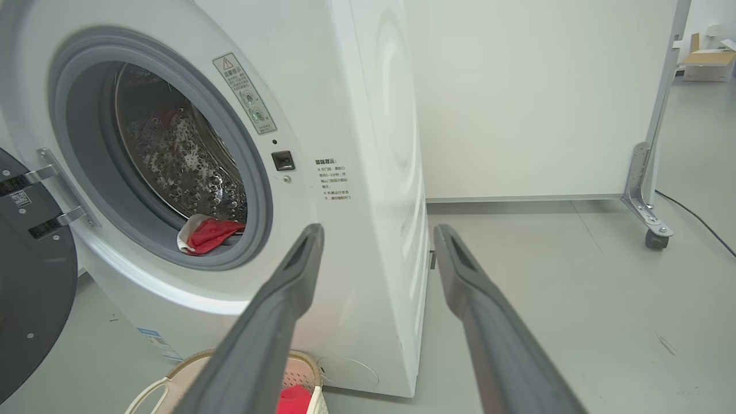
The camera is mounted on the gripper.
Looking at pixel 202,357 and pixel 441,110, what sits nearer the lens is pixel 202,357.
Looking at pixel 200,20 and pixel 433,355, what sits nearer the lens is pixel 200,20.
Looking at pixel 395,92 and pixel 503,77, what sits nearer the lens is pixel 395,92.
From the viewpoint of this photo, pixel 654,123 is 61.9 centimetres away.
